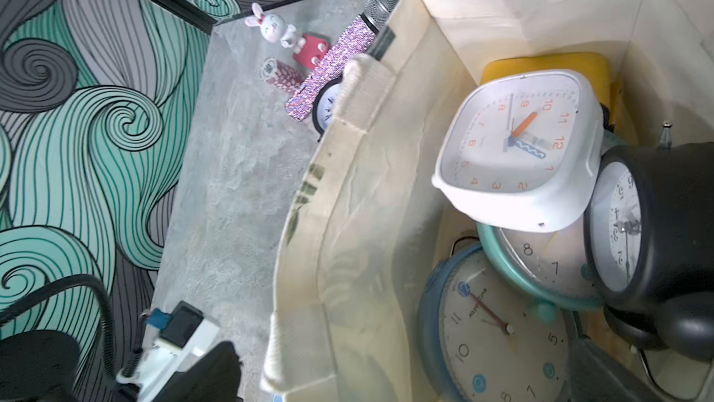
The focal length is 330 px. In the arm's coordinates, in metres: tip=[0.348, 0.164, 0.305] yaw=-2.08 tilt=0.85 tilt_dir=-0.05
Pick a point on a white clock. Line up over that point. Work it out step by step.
White clock: pixel (518, 157)
Spot straight below the gripper: (506, 305)
Offset right in the image: about 0.025 m
Offset up in the image: about 0.086 m
Image right, in the arm's axes = (cos(yaw), sin(yaw)) = (cos(-2.08), sin(-2.08)) = (-0.487, -0.873)
Image up, in the arm's axes = (-sin(yaw), cos(yaw)) = (0.873, -0.487)
Move = offset right * image right + offset up * image up = 0.025 * (-0.487, -0.873) + 0.086 * (0.873, -0.487) = (0.063, -0.064) m
New position = tip + move = (0.348, 0.164) + (0.063, -0.064) = (0.411, 0.100) m
Distance to move = sqrt(0.063^2 + (-0.064)^2) = 0.090 m
Lined up to begin with (within 0.02 m)? 0.090 >= 0.02, so no
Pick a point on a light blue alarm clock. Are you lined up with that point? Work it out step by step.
Light blue alarm clock: pixel (492, 351)
Spot straight below the gripper: (506, 305)
Offset right in the image: about -0.009 m
Offset up in the image: about -0.027 m
Image right, in the arm's axes = (cos(yaw), sin(yaw)) = (cos(-2.08), sin(-2.08)) = (-0.487, -0.873)
Image up, in the arm's axes = (-sin(yaw), cos(yaw)) = (0.873, -0.487)
Move = offset right * image right + offset up * image up = -0.009 * (-0.487, -0.873) + (-0.027) * (0.873, -0.487) = (-0.019, 0.021) m
New position = tip + move = (0.348, 0.164) + (-0.019, 0.021) = (0.329, 0.185) m
Distance to move = sqrt((-0.019)^2 + 0.021^2) = 0.028 m
Lined up (within 0.02 m)? 0.028 >= 0.02, so no
